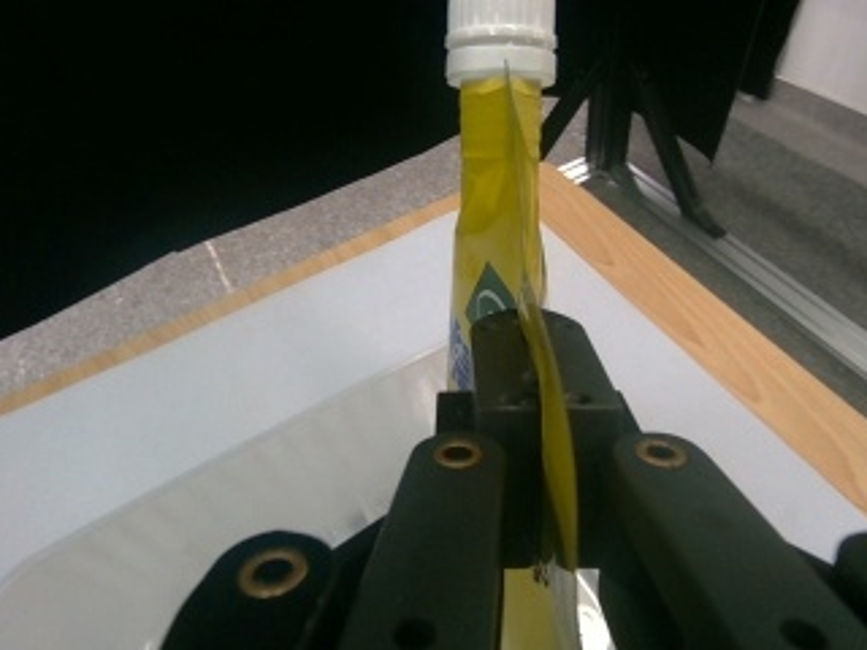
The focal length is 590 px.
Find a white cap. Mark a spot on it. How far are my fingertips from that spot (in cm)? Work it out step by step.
Where the fingertips would meet: at (516, 358), depth ≈ 11.2 cm
White cap: at (502, 31), depth ≈ 10.0 cm
Ahead = object depth − fingertip depth = 10.0 − 11.2 = -1.2 cm
Right of the fingertips ≈ -0.3 cm
Down from the fingertips ≈ -5.6 cm
Straight-line distance = √(ahead² + right² + down²) = √((-1.2)² + (-0.3)² + (-5.6)²) = 5.7 cm
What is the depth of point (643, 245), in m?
0.460
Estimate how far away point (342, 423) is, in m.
0.269
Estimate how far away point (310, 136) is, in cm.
121.7
